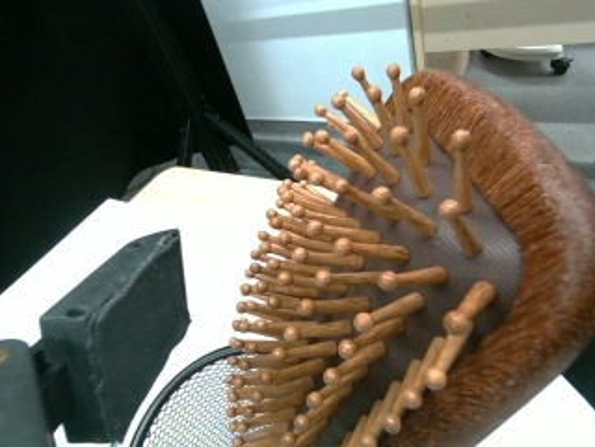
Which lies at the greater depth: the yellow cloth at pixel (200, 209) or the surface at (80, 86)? Yellow cloth not visible.
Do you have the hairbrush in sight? Yes.
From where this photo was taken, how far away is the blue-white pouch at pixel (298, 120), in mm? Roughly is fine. Not in the image.
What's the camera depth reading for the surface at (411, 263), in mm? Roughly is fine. 63
